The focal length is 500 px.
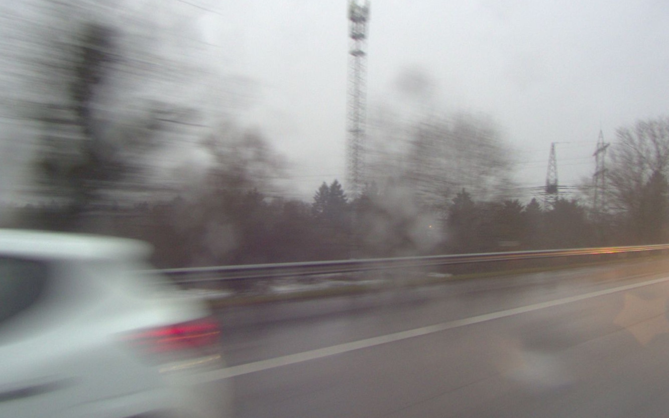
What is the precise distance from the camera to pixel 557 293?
38.9 ft

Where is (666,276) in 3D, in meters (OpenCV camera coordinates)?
(10.48, 2.09, 16.38)

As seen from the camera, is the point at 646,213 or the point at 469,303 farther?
the point at 646,213

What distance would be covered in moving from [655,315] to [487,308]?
8.84 ft

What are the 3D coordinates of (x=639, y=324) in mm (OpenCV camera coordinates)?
(4757, 1753, 8046)

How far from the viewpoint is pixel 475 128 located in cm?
2536

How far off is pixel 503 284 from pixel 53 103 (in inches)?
479

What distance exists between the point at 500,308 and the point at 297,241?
8.29m

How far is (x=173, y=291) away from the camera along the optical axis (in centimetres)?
1438

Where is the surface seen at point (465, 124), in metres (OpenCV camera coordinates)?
(6.92, -4.32, 27.22)

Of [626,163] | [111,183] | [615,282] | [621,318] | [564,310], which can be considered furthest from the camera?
[626,163]

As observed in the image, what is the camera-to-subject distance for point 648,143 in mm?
41054

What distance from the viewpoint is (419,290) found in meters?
12.1

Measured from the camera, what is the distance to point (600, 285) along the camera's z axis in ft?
45.0

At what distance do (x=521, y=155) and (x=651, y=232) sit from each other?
2264 centimetres

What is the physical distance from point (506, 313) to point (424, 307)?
1420 millimetres

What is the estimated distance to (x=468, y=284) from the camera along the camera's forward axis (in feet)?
45.0

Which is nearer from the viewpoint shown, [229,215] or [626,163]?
[229,215]

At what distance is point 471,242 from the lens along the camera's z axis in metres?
25.5

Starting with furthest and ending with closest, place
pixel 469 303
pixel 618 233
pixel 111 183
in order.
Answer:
1. pixel 618 233
2. pixel 111 183
3. pixel 469 303

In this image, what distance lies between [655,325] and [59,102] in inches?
483

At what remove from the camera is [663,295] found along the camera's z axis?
1167 centimetres

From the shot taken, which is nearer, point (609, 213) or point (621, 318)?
point (621, 318)
